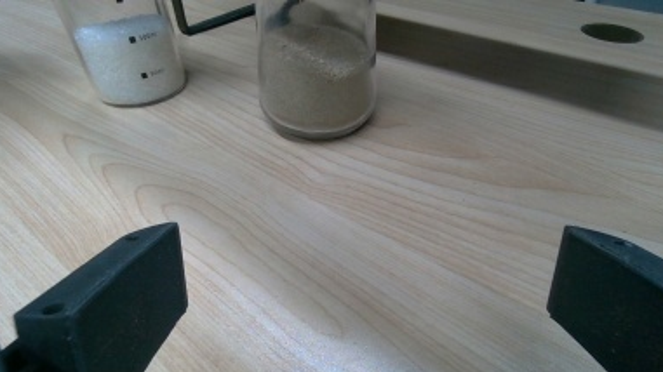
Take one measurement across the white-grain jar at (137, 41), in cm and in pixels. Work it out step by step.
Actual size ≈ 4.7 cm
Edges: (80, 58), (171, 32)
Size in the image = sqrt((171 - 80)^2 + (58 - 32)^2) = 95 px
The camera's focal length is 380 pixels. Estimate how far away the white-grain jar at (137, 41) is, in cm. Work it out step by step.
Depth = focal length * actual size / size in the image = 380 * 4.7 / 95 = 18.8 cm
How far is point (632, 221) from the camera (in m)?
0.146
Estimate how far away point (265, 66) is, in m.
0.173
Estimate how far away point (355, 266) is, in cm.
13.2
